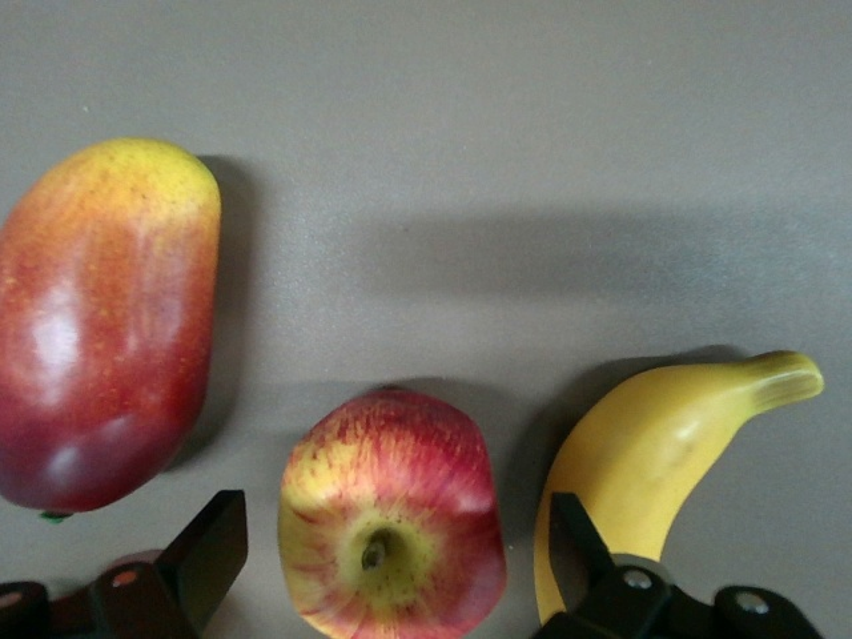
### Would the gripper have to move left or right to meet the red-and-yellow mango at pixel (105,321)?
left

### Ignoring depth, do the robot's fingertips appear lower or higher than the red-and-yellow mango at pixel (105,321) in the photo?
lower

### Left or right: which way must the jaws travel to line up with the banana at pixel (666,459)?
right

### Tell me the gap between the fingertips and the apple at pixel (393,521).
approx. 3.3 cm

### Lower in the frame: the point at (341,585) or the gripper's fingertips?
the point at (341,585)

